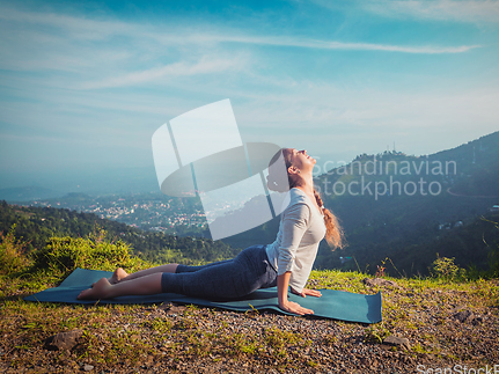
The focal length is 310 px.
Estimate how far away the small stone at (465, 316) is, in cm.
294.7
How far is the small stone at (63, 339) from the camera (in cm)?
211.3
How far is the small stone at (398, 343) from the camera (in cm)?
233.8
